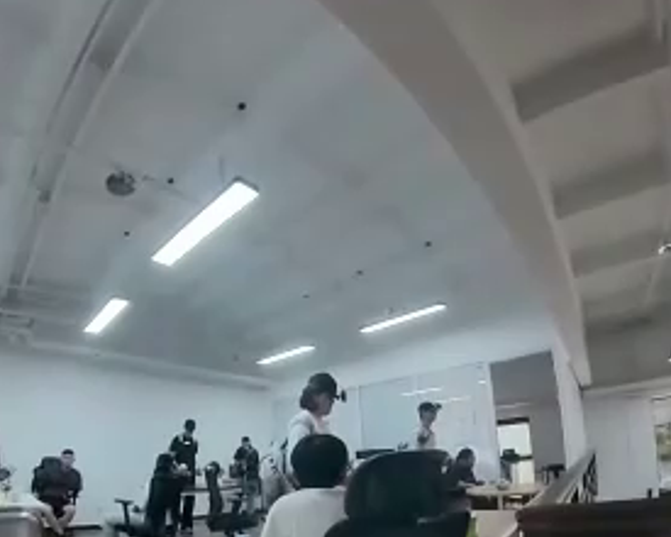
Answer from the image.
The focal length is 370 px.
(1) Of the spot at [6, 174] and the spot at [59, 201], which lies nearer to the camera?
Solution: spot at [6, 174]
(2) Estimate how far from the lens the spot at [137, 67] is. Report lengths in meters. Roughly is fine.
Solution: 2.3
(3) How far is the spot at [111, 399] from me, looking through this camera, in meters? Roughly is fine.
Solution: 4.4
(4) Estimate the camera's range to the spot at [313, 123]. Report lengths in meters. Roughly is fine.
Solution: 3.1
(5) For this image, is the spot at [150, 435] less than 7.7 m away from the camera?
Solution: Yes.
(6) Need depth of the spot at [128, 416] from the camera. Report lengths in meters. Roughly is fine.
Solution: 4.4
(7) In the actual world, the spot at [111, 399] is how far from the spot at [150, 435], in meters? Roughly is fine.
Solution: 0.8
